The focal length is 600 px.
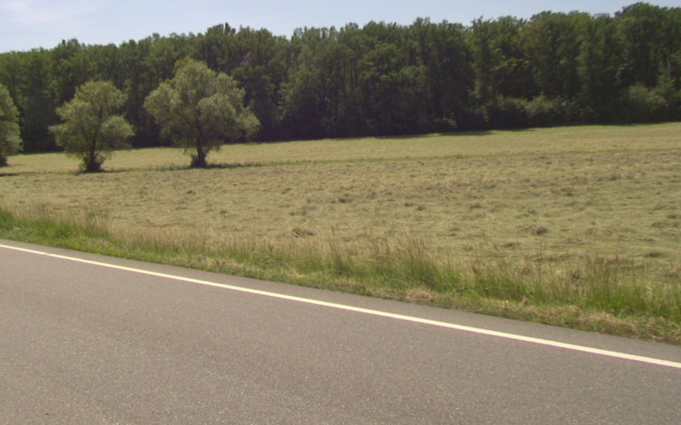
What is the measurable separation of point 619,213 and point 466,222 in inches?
225

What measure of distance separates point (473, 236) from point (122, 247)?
12.5 meters

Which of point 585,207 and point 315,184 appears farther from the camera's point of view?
point 315,184

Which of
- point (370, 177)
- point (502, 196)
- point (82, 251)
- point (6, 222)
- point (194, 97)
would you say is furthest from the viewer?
point (194, 97)

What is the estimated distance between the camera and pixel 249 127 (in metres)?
76.8

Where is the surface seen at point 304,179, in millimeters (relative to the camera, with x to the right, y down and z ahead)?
(-3283, -2854, 53661)

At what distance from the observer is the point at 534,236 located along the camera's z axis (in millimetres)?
20067

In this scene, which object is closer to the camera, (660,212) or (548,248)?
(548,248)

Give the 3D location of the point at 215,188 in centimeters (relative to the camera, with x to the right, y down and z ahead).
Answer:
(-1011, -184, 4776)

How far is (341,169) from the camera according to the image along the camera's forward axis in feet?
217

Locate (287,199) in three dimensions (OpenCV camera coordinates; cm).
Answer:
(-308, -73, 3489)

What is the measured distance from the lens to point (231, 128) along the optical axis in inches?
2987

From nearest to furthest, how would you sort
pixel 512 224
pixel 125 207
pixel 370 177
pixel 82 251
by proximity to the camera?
pixel 82 251, pixel 512 224, pixel 125 207, pixel 370 177

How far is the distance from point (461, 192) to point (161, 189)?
25.0 meters

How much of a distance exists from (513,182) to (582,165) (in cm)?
1655

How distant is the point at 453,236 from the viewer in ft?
67.4

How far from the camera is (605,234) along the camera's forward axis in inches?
767

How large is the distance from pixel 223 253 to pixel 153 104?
228 ft

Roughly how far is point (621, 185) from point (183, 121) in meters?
54.6

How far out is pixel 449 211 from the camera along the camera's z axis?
2692cm

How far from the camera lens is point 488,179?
140ft

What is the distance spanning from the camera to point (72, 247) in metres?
11.0

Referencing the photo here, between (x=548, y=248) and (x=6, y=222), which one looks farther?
(x=548, y=248)
